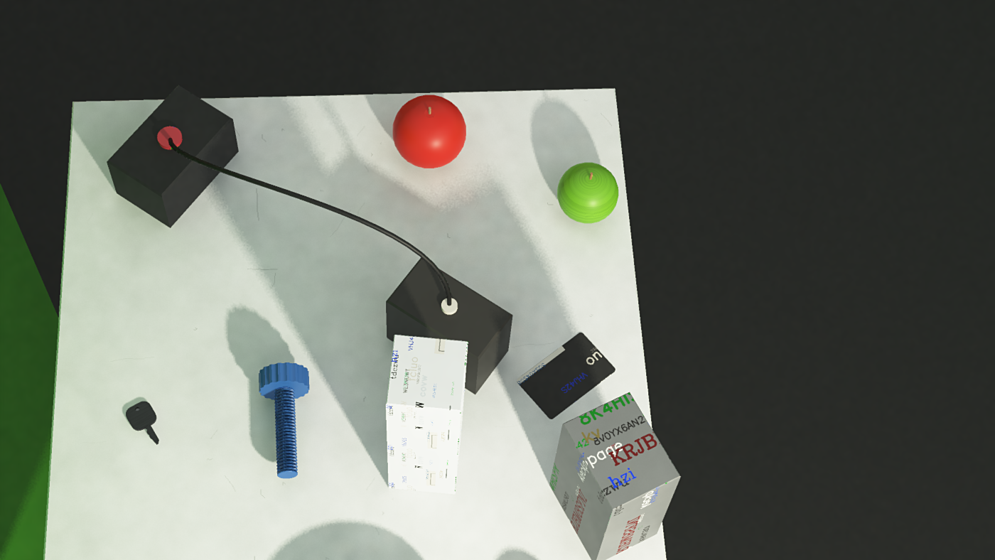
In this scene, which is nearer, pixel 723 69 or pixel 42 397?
pixel 42 397

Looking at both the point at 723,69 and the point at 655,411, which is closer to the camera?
the point at 655,411

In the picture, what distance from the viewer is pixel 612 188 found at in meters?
1.69

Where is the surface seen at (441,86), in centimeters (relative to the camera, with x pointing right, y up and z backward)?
(-8.8, 30.5, -263.3)

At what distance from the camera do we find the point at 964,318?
2.49 m

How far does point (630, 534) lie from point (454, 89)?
1.24 m

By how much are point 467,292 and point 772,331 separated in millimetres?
979

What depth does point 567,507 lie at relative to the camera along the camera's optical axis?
1565 mm

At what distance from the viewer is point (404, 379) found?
1.41m

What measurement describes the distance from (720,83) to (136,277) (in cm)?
125.7

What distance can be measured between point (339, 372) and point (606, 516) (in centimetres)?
33.5

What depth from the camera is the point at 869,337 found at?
246.9 cm

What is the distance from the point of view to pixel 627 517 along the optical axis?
4.812 ft

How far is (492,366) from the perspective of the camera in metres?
1.63

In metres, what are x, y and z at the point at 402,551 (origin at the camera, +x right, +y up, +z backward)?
(-0.089, -0.254, -1.560)

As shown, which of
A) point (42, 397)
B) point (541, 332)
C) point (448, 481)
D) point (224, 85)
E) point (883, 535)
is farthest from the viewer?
point (224, 85)

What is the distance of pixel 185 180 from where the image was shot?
1.67 metres

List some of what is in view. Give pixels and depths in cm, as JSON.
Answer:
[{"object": "box", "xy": [612, 477], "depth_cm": 143.5}, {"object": "bolt", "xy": [284, 393], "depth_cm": 159.3}]
